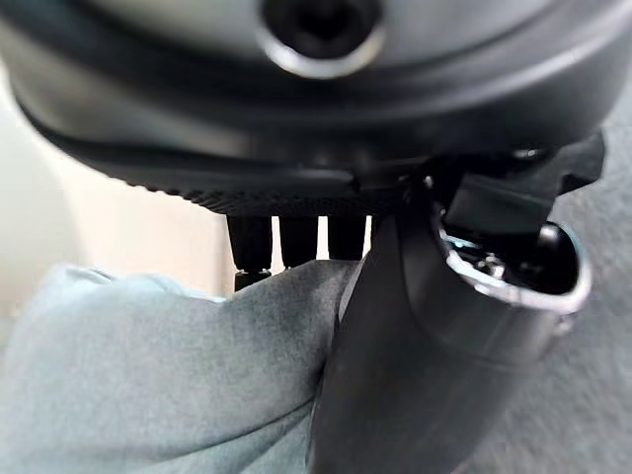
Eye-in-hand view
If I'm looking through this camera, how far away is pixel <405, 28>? The depth is 1.7 in.
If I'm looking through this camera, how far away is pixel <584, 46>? The depth is 1.7 in.
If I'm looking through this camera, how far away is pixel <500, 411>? The depth is 2.7 in.
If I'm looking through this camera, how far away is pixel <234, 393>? The depth is 3.7 in.
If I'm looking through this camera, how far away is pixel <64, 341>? The depth is 4.4 in.
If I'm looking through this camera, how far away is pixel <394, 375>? The depth is 2.7 in.
